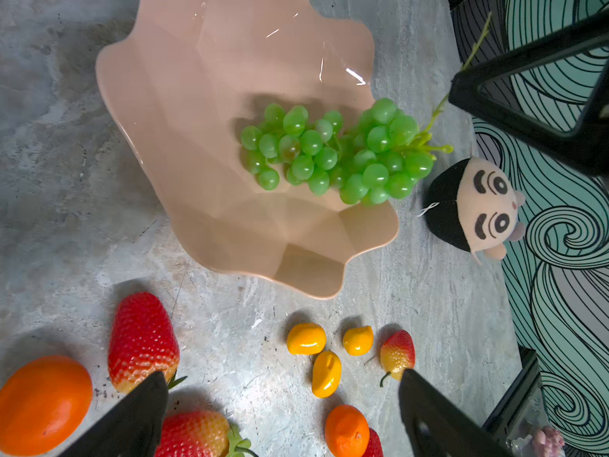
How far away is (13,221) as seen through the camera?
0.139 metres

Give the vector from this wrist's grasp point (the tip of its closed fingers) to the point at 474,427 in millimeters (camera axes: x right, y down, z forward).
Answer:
(52, -4, -25)

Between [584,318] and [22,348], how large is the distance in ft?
2.564

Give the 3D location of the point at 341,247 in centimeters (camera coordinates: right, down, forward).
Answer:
(3.2, 1.6, 23.1)

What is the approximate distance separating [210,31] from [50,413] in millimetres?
252

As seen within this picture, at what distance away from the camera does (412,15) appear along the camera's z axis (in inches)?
17.35

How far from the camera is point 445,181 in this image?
366mm

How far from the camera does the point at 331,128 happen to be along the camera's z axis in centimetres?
22.3

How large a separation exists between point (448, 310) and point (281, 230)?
31.8cm

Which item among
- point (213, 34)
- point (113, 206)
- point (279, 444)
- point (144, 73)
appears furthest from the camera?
point (279, 444)

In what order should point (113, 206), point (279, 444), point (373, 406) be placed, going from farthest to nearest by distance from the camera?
point (373, 406) > point (279, 444) > point (113, 206)

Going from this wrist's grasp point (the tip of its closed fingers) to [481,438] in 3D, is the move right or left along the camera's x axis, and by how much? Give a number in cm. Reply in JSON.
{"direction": "right", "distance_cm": 5.1}

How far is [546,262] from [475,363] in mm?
264

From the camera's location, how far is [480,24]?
1.804ft

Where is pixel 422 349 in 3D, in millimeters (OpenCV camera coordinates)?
(157, 153, 356)

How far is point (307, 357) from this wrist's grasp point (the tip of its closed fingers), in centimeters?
16.8

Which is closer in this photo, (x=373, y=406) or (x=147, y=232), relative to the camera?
(x=147, y=232)

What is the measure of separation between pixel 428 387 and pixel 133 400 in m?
0.090

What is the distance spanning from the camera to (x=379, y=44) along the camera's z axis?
0.378 metres

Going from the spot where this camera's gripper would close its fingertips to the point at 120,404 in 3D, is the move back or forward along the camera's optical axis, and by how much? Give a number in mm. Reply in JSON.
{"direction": "back", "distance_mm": 24}

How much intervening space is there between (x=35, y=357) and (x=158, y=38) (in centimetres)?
19.8

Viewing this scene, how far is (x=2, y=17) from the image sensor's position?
14.7 centimetres

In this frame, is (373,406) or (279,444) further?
(373,406)

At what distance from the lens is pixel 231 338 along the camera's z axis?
208 mm

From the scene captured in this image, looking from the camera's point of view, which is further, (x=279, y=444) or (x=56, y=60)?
(x=279, y=444)

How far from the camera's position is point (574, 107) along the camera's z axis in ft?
1.562

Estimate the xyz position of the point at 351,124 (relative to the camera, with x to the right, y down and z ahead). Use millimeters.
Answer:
(45, -97, 261)
